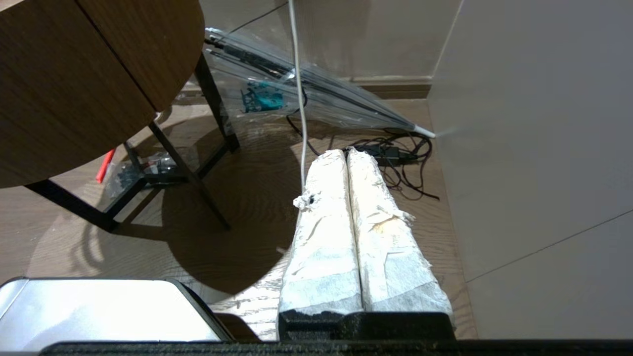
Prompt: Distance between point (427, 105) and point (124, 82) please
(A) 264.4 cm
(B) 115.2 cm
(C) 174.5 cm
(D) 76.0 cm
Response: (D)

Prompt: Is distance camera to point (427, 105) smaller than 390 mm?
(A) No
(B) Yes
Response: (A)

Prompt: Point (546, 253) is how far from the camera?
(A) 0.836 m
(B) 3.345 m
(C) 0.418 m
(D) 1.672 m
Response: (C)

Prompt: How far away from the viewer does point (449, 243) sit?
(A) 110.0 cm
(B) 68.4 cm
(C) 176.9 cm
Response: (B)

